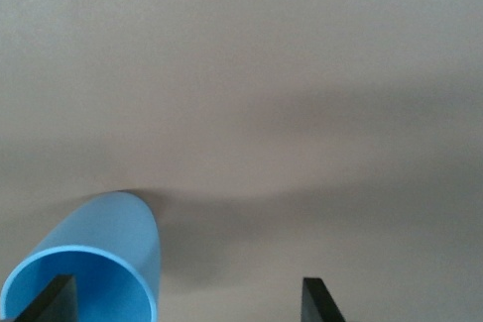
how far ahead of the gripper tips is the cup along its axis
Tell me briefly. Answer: Looks like 36mm.
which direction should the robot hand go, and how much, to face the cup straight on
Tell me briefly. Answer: Roughly 46mm to the left and 5mm up.
